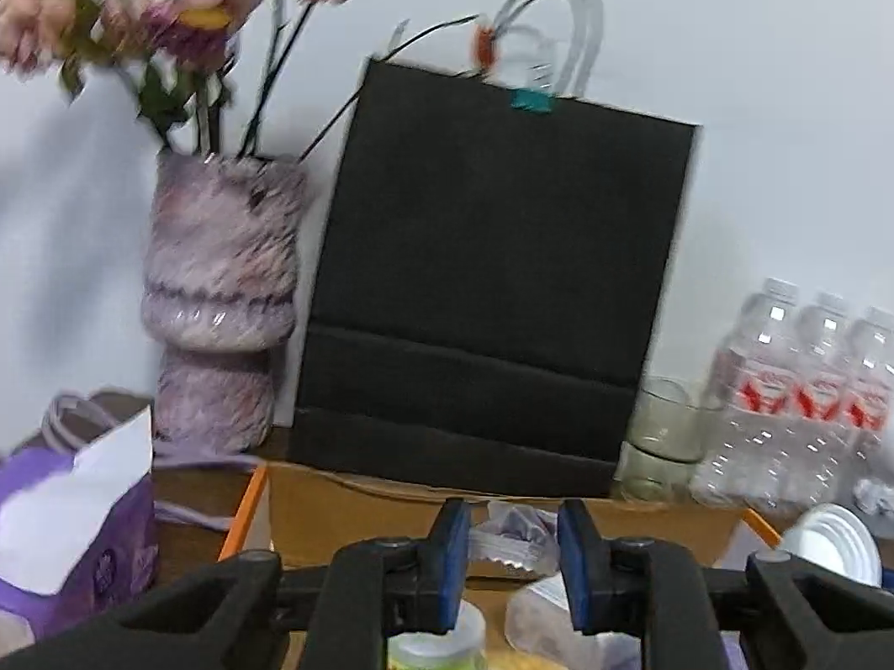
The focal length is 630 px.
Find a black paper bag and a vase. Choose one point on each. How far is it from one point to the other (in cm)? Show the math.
Black paper bag: pixel (494, 256), depth ~ 44.3 cm
Vase: pixel (223, 267), depth ~ 41.7 cm
Difference in the image plane ~ 19.5 cm
Depth difference = 44.3 - 41.7 = 2.6 cm
Distance = sqrt(difference in the image plane**2 + depth difference**2) = sqrt(19.5**2 + 2.6**2) = 19.7 cm
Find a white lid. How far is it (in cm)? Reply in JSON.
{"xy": [415, 651], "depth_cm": 22.3}
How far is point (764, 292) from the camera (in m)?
0.55
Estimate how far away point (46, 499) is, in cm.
22.6
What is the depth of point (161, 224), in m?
0.41
